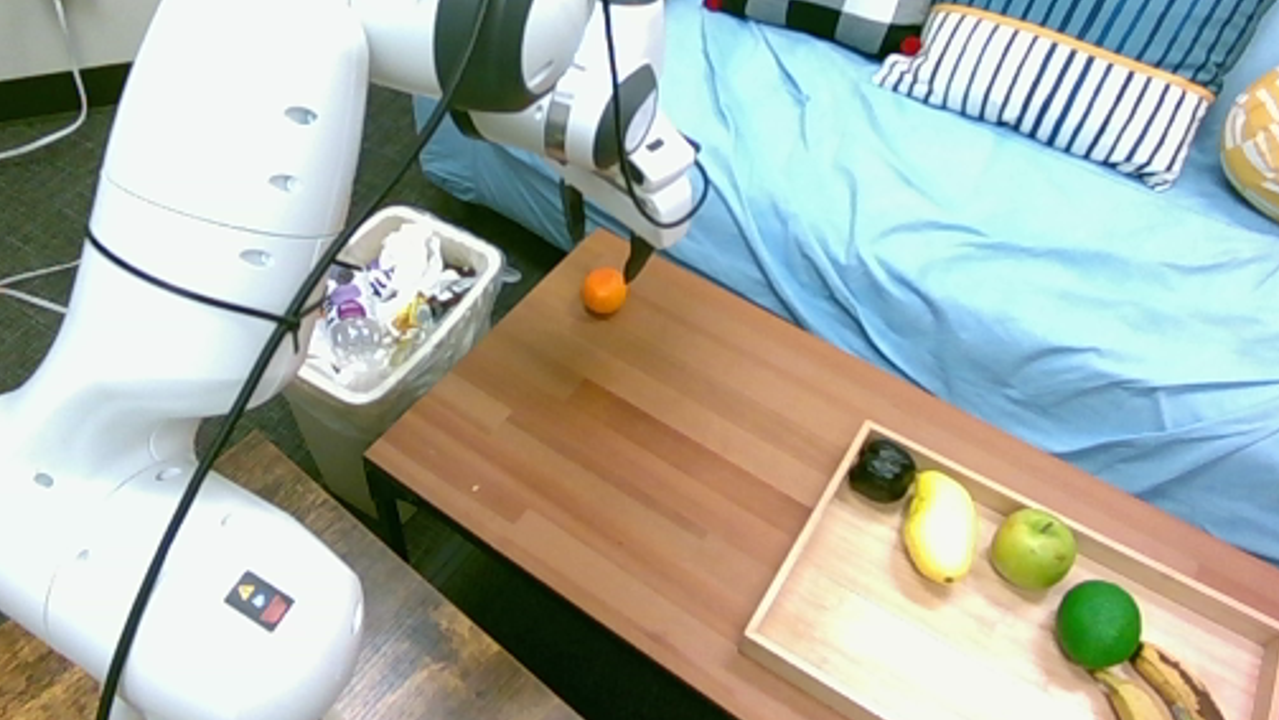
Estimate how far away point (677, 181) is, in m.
0.987
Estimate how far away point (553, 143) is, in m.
0.879
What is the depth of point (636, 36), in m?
0.880
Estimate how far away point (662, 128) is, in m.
0.987
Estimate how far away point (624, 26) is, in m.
0.874
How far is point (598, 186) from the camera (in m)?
1.055
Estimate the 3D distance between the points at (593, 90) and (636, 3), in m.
0.093
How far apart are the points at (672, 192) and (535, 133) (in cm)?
17.5
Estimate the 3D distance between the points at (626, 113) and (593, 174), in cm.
19.8
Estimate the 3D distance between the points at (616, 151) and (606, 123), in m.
0.032
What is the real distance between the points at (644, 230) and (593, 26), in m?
0.234
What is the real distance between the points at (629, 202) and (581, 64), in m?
0.200
